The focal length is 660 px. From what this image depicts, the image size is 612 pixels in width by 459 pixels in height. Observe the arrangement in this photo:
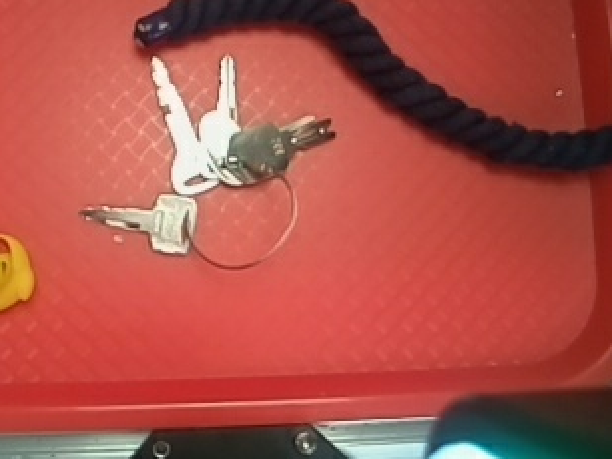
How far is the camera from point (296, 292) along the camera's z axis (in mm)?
289

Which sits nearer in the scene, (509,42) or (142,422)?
(142,422)

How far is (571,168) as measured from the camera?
0.303 m

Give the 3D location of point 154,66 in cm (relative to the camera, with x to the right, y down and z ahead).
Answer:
(-6.5, -7.2, 28.5)

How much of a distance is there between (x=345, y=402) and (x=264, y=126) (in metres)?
0.121

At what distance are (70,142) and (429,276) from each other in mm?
168

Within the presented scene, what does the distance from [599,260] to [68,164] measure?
240 mm

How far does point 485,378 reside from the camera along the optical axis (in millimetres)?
295

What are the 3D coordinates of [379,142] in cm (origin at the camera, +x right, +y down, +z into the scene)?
(3.3, -3.9, 30.3)

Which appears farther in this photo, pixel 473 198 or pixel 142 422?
pixel 473 198

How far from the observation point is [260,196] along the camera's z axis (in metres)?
0.290

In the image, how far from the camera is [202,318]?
10.99 inches

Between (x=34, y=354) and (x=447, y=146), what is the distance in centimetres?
20.3

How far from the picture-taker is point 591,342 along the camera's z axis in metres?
0.307

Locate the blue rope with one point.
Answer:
(401, 74)

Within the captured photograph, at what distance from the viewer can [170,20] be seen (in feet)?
0.900

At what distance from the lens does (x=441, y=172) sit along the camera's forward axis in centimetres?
30.7
